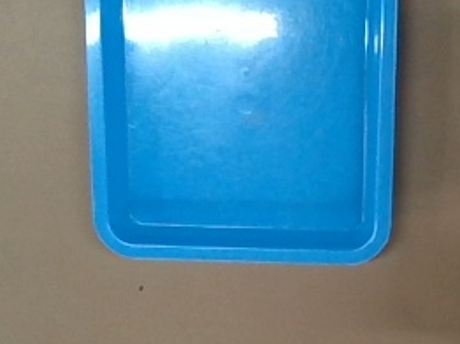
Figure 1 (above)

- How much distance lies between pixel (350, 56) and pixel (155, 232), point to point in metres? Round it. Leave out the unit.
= 0.24
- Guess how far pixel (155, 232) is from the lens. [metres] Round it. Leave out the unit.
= 0.64
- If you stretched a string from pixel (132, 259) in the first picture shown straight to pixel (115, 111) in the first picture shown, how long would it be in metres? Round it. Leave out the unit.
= 0.14
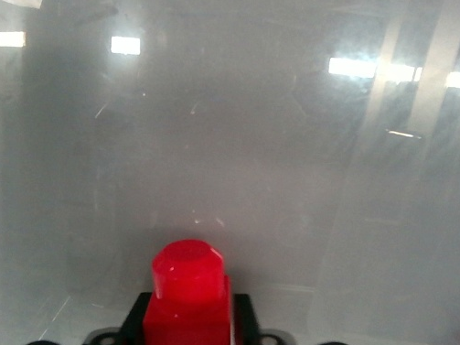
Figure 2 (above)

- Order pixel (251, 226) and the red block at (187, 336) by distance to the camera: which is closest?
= red block at (187, 336)
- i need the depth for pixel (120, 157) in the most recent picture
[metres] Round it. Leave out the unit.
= 0.14
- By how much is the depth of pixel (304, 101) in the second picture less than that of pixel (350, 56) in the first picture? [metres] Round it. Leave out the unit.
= 0.46
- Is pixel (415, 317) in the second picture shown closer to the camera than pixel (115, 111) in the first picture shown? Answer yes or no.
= Yes
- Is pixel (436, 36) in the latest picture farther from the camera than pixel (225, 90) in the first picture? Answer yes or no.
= No
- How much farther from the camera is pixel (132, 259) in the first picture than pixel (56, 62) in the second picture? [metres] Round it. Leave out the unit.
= 0.53
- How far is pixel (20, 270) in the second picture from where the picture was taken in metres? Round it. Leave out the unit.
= 0.15
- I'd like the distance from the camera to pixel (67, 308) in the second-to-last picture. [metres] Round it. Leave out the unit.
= 0.68
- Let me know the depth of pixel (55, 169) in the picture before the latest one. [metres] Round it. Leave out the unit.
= 0.66
